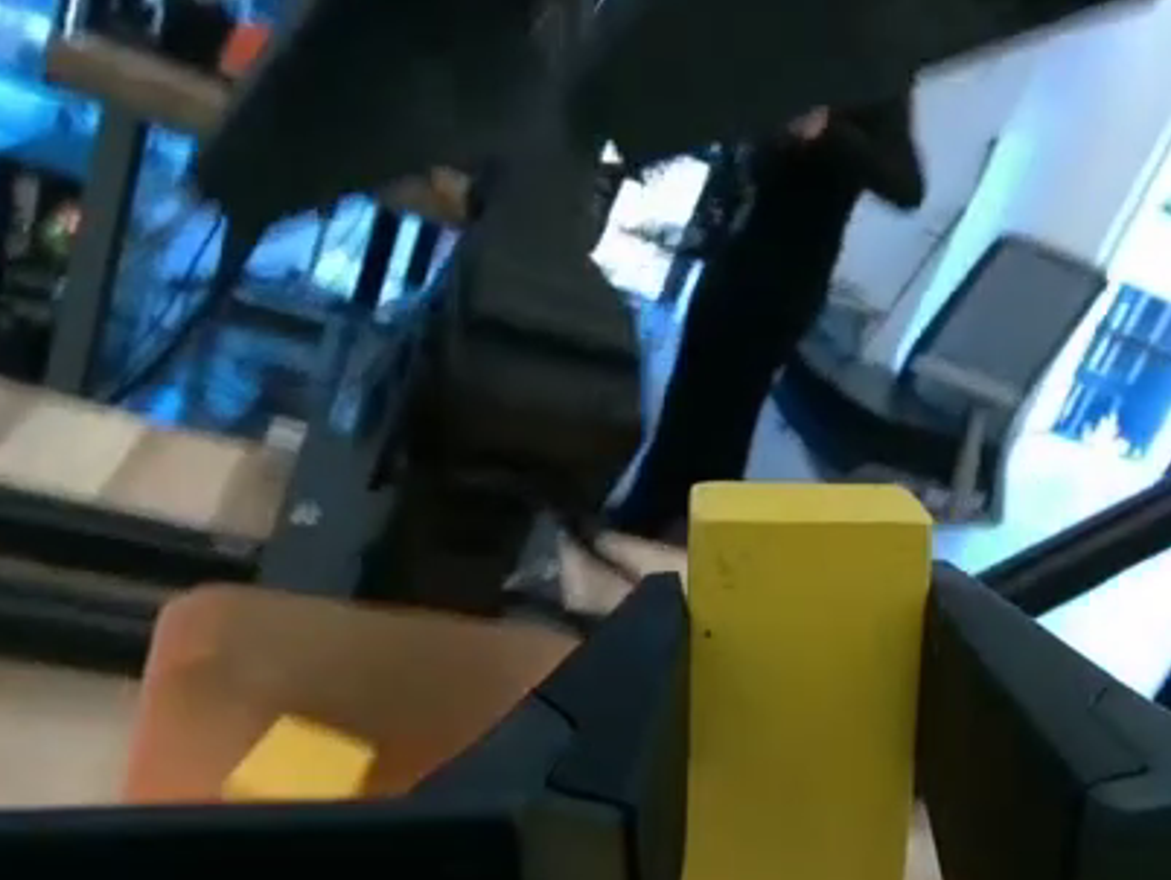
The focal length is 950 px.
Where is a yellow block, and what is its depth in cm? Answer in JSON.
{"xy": [310, 761], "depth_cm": 26.0}
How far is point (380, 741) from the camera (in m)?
0.287
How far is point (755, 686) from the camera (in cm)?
9.6
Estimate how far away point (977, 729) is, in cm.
7.6
